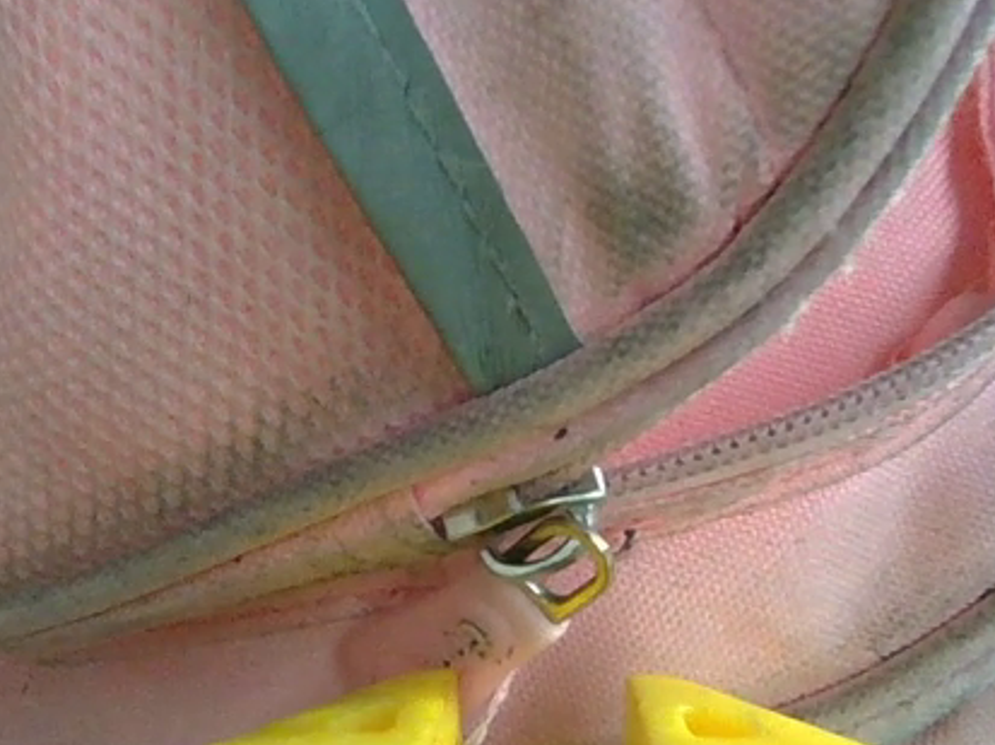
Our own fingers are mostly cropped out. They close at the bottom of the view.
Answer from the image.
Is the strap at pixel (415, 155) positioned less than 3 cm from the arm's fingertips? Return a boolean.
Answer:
False
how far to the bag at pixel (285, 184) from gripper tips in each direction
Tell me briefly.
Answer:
Roughly 2.0 cm left, 5.3 cm up and 0.4 cm forward.
